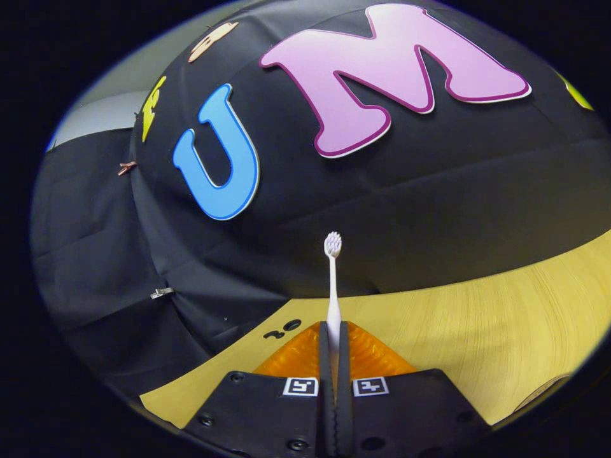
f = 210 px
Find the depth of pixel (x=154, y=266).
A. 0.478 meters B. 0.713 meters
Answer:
B
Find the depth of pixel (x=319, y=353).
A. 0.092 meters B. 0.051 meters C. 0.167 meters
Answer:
A
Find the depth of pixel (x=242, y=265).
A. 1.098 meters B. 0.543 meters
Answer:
B
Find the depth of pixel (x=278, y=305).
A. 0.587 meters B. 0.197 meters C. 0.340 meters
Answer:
A
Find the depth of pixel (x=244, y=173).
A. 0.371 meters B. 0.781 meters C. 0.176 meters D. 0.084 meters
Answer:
A
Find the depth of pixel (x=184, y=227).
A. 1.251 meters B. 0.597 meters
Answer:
B
